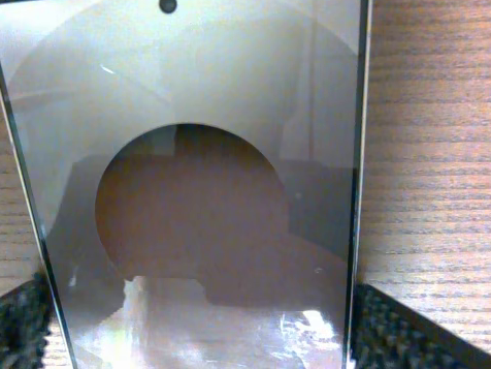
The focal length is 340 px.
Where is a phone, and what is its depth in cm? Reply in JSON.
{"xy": [182, 99], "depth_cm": 7.1}
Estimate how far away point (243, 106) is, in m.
0.07
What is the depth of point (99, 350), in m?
0.09
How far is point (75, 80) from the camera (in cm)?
7.0
